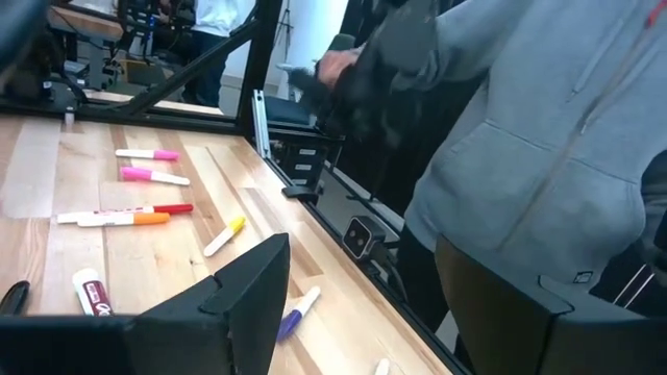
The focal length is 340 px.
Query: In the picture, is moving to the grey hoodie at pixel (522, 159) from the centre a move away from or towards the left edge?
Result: Away from
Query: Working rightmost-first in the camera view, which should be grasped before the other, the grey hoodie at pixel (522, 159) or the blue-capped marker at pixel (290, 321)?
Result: The grey hoodie
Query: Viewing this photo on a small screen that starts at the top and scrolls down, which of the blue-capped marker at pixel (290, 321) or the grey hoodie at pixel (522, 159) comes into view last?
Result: The blue-capped marker
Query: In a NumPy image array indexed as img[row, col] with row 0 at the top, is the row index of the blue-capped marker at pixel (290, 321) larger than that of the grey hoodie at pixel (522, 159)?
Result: Yes
